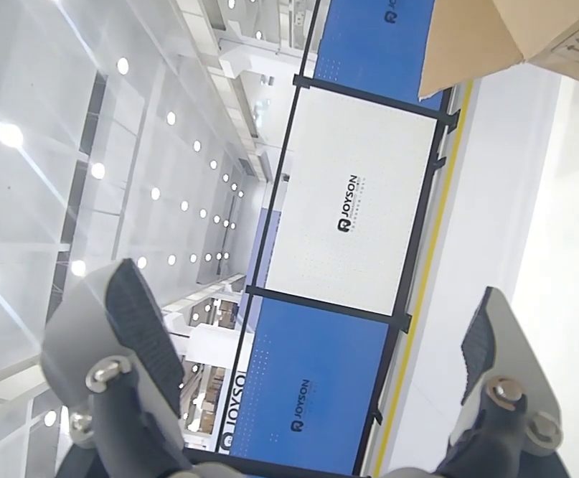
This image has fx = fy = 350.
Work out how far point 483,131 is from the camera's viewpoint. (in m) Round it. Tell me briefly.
From the viewpoint of this photo, point 483,131 is 2.0m away.
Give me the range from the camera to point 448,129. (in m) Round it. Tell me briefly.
The z-distance from the camera to point 448,129 is 2.5m.
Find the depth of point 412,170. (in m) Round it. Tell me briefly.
From the lens, point 412,170 is about 2.5m away.
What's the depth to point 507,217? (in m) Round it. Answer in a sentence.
The distance from the camera to point 507,217 comes out to 1.5m.
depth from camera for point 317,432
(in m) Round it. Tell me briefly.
In this image, the depth of point 317,432 is roughly 2.4m.
